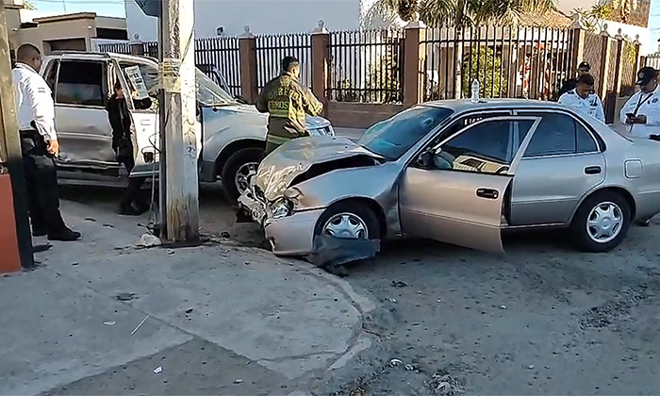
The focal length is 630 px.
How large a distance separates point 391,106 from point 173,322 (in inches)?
480

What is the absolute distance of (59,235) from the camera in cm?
658

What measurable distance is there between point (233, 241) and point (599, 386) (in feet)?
13.1

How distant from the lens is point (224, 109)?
27.0 ft

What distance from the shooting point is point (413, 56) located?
15.3 meters

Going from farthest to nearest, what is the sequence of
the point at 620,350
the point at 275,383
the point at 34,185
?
1. the point at 34,185
2. the point at 620,350
3. the point at 275,383

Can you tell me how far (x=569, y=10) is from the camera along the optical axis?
26.0 meters

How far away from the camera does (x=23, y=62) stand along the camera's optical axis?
629 centimetres

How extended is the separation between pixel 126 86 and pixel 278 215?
3330 millimetres

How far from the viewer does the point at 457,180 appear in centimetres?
587

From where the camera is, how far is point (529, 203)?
6.11 metres

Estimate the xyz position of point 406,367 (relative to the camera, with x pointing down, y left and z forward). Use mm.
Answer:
(1095, -497, 4062)

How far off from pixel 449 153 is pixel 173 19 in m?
2.97

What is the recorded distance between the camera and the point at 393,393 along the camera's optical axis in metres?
3.74

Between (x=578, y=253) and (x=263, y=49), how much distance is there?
13334 millimetres

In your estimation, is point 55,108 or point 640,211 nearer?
point 640,211

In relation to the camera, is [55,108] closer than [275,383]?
No

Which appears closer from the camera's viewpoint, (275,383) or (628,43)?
(275,383)

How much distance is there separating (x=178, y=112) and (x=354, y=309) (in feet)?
9.02

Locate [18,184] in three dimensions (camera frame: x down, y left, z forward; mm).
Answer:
(-116, 2642, 5324)

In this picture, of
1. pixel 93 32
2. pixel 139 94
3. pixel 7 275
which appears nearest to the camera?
pixel 7 275

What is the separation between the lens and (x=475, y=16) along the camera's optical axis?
19281 mm

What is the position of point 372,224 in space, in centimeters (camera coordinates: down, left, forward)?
(26, -41, 596)
